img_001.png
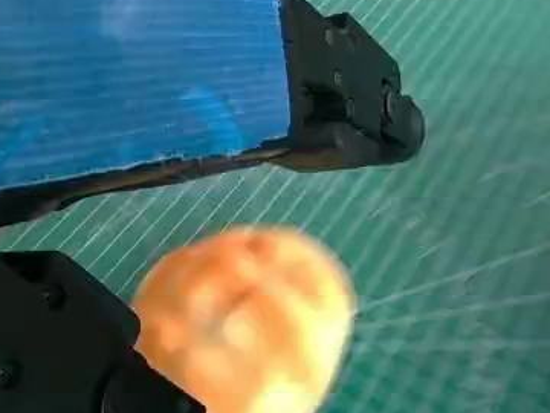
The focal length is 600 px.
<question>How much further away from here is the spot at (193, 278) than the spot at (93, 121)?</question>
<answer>~12.1 cm.</answer>
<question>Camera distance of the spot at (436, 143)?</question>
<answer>~27.1 cm.</answer>
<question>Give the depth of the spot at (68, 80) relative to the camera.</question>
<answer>~6.0 cm.</answer>
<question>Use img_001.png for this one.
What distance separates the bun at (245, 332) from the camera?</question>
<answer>~17.3 cm.</answer>
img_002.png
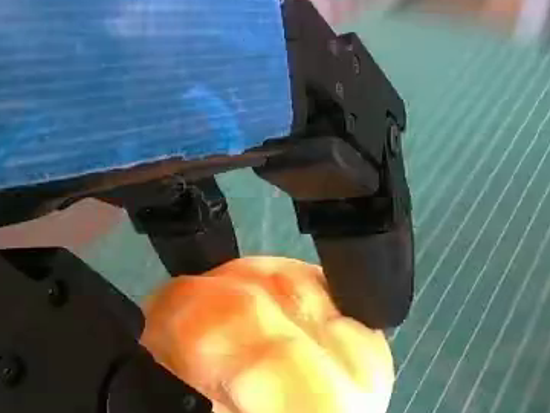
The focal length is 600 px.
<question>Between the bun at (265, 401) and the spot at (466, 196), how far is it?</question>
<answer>~21.9 cm.</answer>
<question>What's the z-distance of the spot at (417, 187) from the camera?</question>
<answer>~32.0 cm.</answer>
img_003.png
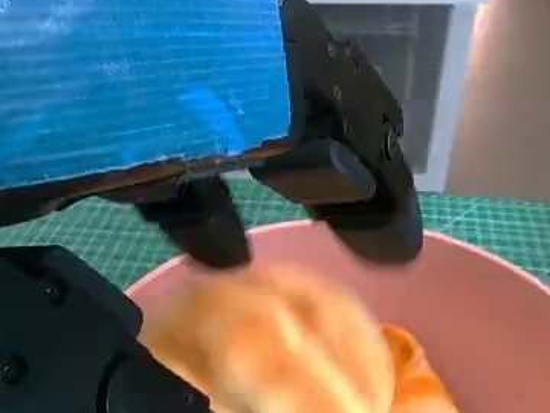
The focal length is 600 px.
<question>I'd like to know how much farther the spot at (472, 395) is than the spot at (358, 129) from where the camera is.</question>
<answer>~12.1 cm.</answer>
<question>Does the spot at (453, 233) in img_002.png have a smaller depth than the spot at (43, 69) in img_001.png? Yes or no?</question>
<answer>No.</answer>
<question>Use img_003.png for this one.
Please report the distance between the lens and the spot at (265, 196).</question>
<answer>~44.8 cm.</answer>
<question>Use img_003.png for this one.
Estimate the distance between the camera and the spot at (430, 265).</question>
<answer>~24.8 cm.</answer>
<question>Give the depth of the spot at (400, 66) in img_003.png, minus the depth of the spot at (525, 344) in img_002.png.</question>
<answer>106.4 cm.</answer>
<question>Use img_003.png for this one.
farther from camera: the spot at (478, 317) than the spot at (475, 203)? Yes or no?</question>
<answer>No.</answer>
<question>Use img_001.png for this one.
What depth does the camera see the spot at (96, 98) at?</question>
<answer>~6.2 cm.</answer>
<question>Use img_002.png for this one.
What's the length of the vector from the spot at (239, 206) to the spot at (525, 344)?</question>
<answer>~15.6 cm.</answer>
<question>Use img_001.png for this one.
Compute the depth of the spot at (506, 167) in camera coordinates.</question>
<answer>~25.7 cm.</answer>
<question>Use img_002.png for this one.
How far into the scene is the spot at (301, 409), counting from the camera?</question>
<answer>~12.6 cm.</answer>
